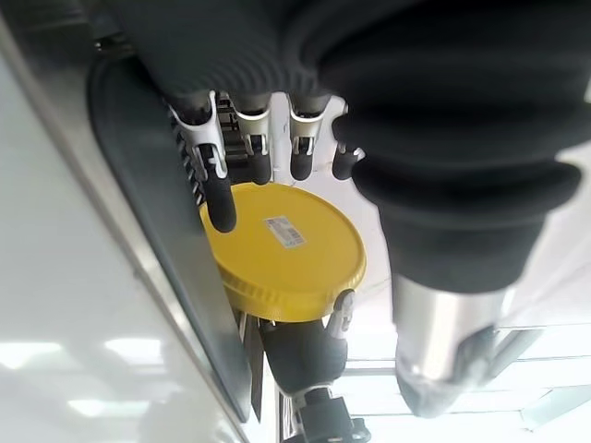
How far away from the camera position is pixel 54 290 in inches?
2.39

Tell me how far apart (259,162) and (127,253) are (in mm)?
109

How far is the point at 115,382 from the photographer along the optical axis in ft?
0.29

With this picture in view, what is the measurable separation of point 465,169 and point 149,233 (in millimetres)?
69

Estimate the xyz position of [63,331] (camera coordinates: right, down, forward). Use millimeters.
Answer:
(-56, 22, 68)

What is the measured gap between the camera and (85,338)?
0.237ft

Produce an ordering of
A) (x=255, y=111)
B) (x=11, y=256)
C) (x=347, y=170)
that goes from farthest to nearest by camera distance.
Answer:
(x=347, y=170) > (x=255, y=111) > (x=11, y=256)

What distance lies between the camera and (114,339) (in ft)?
0.25

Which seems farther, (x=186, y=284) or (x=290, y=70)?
(x=186, y=284)

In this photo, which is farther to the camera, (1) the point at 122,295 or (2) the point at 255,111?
(2) the point at 255,111

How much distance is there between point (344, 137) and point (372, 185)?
1.2 centimetres

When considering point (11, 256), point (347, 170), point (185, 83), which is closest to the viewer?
point (11, 256)

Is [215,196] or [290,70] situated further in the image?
[215,196]

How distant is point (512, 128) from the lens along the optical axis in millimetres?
47

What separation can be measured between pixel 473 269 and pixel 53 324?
0.09 m

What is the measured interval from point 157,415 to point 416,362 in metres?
0.10

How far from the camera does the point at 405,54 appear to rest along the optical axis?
47 mm

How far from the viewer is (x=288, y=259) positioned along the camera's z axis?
0.28m

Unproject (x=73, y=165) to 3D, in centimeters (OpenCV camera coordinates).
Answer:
(-4.0, -1.3, 5.0)

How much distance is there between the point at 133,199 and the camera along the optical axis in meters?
0.06

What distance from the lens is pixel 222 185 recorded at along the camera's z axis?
135mm

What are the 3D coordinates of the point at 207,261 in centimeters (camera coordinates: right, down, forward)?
(-3.9, 1.0, 11.8)

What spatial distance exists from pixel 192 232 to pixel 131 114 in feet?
0.14
